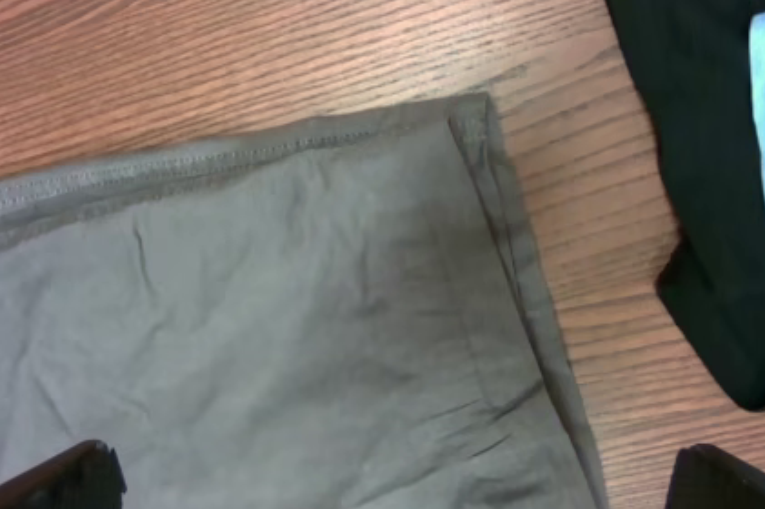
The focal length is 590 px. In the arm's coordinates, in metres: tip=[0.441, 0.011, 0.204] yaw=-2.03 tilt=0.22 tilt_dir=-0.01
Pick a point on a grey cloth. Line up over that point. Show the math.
Grey cloth: pixel (248, 304)
Where the gripper would land: (436, 231)
Error right in the image ≈ -0.101 m
Error up in the image ≈ -0.043 m
Image right, in the arm's axes = (cos(yaw), sin(yaw)) = (cos(-2.03), sin(-2.03)) = (-0.443, -0.896)
Image up, in the arm's axes = (-sin(yaw), cos(yaw)) = (0.896, -0.443)
Move = error right × image right + error up × image up = -0.101 × (-0.443, -0.896) + (-0.043) × (0.896, -0.443) = (0.006, 0.110) m
Goal = tip + move = (0.441, 0.011) + (0.006, 0.110) = (0.447, 0.121) m
Length of the move = √(0.006² + 0.110²) = 0.110 m
Lined up already (within 0.02 m)? 0.110 ≥ 0.02, so no
